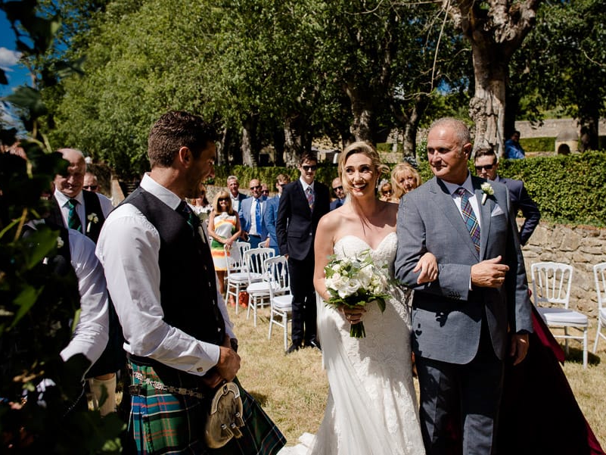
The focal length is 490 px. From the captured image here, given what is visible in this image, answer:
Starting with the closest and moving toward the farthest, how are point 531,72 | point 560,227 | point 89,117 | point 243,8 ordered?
point 560,227 → point 243,8 → point 531,72 → point 89,117

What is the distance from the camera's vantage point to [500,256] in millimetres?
3001

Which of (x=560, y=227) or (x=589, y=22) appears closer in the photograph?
(x=560, y=227)

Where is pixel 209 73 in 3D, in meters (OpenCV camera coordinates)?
(-4.02, -6.67, 20.91)

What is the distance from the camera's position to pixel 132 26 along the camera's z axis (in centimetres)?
3085

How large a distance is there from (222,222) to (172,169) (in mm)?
7312

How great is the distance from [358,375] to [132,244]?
7.16 feet

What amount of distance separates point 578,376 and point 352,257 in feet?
12.6

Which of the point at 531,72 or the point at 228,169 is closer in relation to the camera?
the point at 531,72

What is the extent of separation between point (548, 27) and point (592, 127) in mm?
7853

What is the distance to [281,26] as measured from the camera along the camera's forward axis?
653 inches

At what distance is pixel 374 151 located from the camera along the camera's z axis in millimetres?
3834

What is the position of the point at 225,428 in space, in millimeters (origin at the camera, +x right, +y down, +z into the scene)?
(-375, 977, 2351)

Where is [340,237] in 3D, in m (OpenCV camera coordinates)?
(0.30, 0.08, 3.82)

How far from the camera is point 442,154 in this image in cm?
315

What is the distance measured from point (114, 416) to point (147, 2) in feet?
114

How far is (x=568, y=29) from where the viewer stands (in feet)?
60.8

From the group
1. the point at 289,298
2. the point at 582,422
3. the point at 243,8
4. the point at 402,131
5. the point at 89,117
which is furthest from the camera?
the point at 89,117

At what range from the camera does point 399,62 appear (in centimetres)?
1739

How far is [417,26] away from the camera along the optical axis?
17.4 metres

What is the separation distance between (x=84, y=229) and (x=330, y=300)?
2349mm

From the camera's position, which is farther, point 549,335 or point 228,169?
point 228,169

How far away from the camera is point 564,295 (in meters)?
8.67
